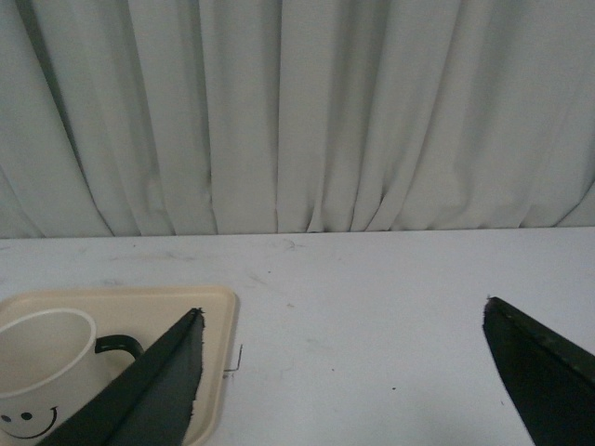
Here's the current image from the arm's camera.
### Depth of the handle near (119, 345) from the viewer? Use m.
roughly 0.331 m

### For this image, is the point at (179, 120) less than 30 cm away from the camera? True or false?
false

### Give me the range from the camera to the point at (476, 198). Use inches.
roughly 24.1 in

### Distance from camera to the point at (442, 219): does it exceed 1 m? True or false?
false

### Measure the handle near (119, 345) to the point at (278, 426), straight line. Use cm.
roughly 16.5 cm

